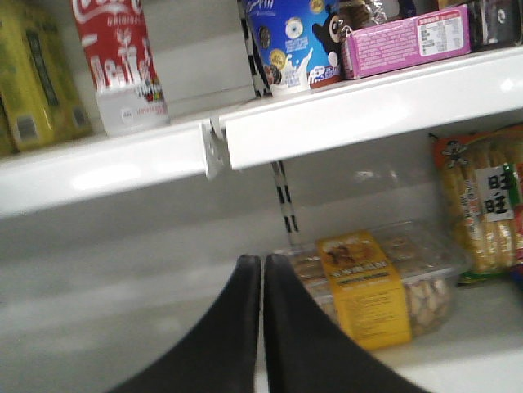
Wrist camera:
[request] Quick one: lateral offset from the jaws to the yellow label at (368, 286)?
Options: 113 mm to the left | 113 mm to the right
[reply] 113 mm to the right
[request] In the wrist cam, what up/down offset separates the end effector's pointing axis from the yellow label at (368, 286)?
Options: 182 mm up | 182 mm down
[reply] 182 mm down
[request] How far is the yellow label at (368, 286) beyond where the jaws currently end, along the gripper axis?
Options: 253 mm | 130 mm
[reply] 253 mm
